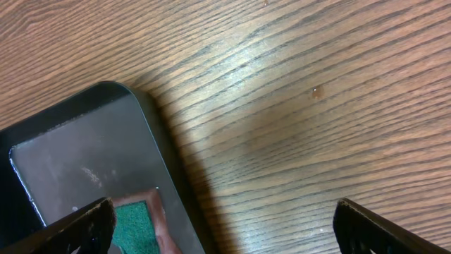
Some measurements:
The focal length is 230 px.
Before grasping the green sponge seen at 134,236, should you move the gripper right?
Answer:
No.
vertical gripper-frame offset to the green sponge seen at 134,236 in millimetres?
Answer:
111 mm down.
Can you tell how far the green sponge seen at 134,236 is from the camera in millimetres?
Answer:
About 212 mm.
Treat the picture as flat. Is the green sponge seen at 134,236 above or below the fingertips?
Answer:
Below.
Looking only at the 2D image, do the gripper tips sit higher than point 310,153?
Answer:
No.
